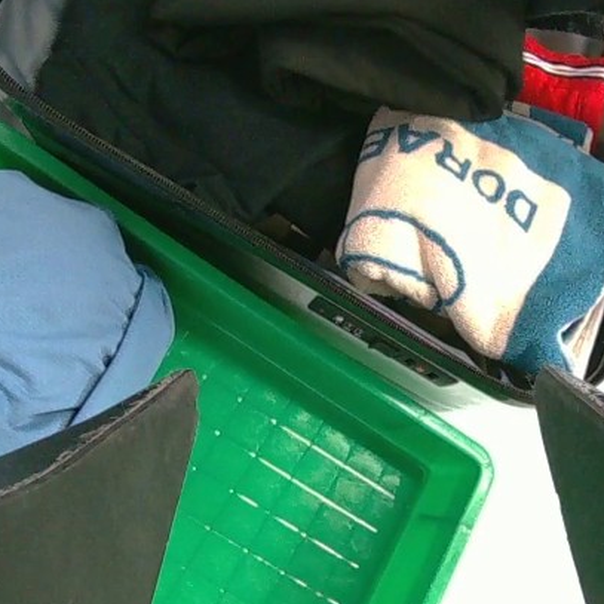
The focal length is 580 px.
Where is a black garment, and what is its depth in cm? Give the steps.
Position in the image: (356, 30)
Edge pixels: (155, 34), (523, 34)
Span in pixels = 523 - 155 = 368 px
Actual span ≈ 21.7 cm
Distance from the camera = focal length × actual span / span in pixels = 580 × 21.7 / 368 = 34.2 cm
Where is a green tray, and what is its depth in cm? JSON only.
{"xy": [333, 499], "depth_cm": 38.2}
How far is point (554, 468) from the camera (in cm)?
13.7
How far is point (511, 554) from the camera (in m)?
0.418
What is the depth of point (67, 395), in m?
0.266
